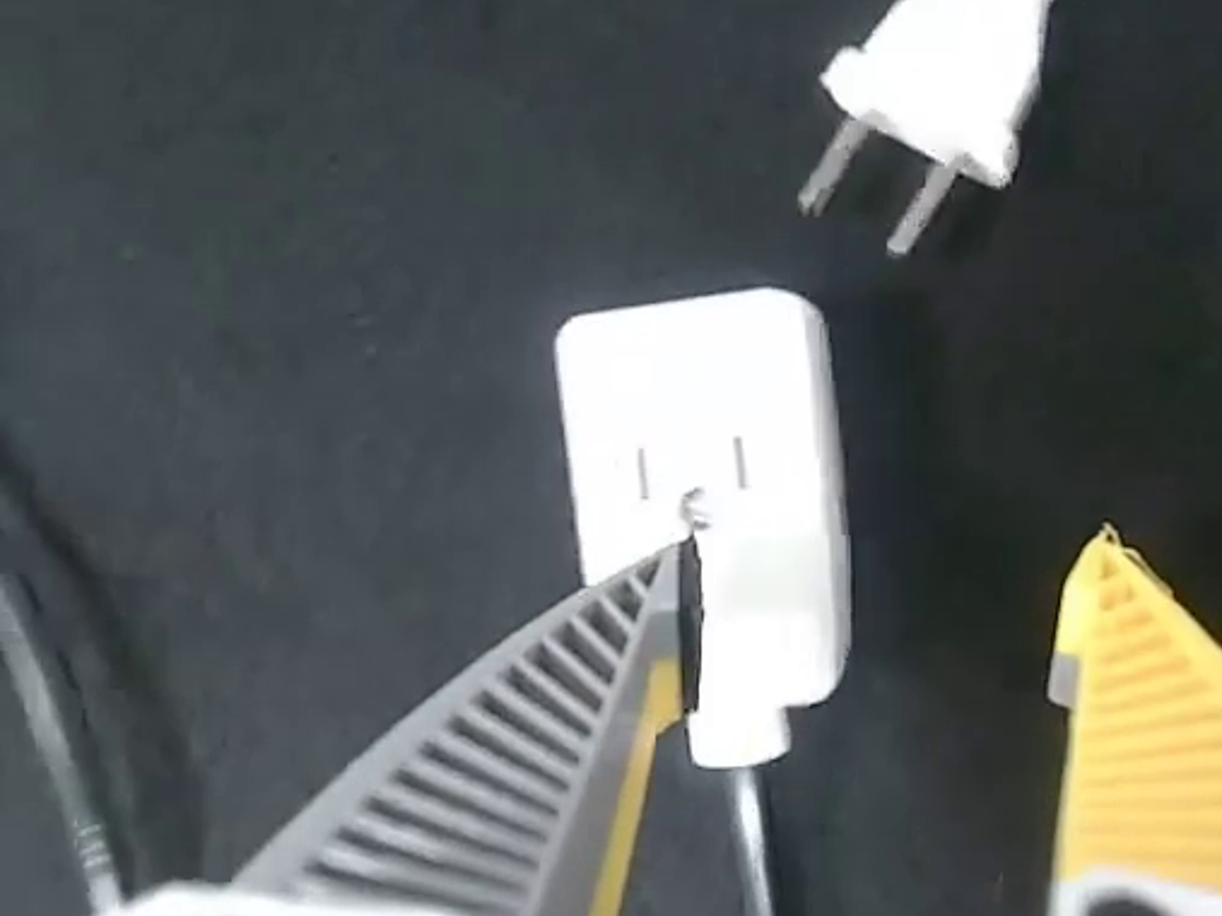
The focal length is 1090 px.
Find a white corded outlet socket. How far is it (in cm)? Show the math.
Location: (700, 401)
Edges: (686, 300), (740, 765)
Size in the image = √((740 - 686)² + (765 - 300)²) = 468 px
Physical size ≈ 5.8 cm
Distance = focal length × physical size / size in the image = 1090 × 5.8 / 468 = 13.5 cm
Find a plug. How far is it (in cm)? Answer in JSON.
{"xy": [941, 80], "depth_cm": 13.5}
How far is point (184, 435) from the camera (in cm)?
16.9
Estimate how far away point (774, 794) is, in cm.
15.1
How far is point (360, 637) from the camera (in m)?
0.163
